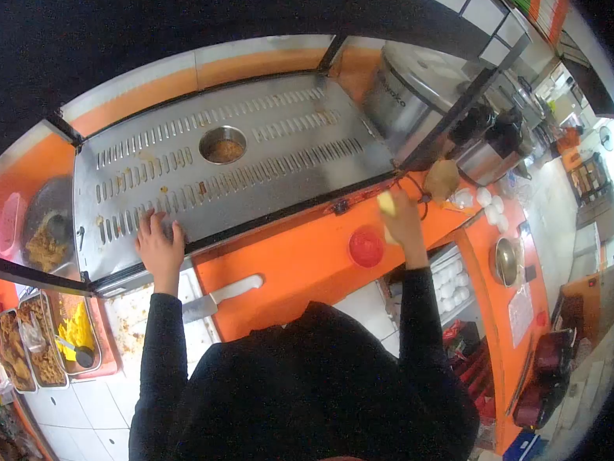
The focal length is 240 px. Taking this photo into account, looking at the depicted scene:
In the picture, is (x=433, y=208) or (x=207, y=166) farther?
(x=433, y=208)

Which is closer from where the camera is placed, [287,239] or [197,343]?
[197,343]

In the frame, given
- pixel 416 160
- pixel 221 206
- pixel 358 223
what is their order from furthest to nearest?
pixel 358 223 → pixel 416 160 → pixel 221 206

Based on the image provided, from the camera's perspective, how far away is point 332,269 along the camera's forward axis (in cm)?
63.9

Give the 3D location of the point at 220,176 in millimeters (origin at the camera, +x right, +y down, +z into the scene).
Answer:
(-195, -124, 511)

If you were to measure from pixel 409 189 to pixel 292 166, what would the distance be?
1.521 feet

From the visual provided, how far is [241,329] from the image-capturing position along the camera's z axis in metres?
0.53

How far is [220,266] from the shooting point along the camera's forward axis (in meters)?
0.57

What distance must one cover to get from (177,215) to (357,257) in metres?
0.46

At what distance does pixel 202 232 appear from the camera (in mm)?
474

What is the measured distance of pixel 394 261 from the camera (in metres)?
0.63

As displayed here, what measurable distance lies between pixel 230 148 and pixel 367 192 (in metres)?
0.37

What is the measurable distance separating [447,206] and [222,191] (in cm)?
77.0

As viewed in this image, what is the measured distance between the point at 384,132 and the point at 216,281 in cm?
64.9

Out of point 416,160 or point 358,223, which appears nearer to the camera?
point 416,160

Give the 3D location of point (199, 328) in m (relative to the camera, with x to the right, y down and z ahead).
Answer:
(-0.254, 0.240, 0.508)

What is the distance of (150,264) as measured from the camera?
37.8 cm

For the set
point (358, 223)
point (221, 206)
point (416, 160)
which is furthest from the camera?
point (358, 223)

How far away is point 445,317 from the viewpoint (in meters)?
1.15

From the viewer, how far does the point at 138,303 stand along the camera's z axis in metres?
0.49

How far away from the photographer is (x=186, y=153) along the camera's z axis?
0.51 meters

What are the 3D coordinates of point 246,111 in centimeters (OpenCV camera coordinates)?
(-15.8, -32.9, 59.0)

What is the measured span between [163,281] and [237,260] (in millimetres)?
223
